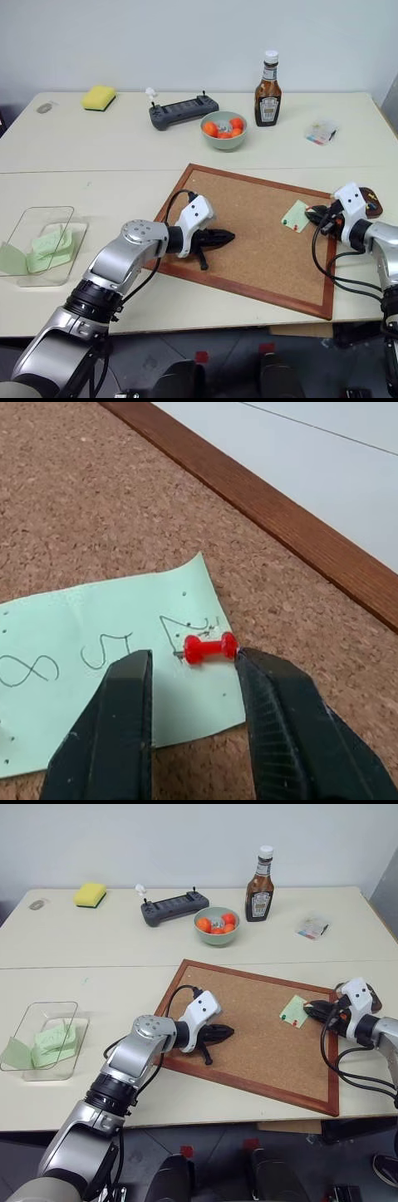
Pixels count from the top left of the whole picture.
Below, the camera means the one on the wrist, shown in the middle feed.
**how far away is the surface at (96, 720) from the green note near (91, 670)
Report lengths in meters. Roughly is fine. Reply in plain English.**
Measured in 3D, the distance from the green note near (91, 670) to the surface at (96, 720) is 0.04 m.

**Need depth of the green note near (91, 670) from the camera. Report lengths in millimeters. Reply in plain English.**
The green note near (91, 670) has a depth from the camera of 111 mm.

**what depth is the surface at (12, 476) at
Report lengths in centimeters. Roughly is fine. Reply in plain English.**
From the viewpoint of this photo, the surface at (12, 476) is 16 cm away.

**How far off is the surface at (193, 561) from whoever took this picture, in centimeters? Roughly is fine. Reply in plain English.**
The surface at (193, 561) sits 14 cm from the camera.

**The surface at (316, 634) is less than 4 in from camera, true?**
no

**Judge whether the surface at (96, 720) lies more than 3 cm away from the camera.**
yes

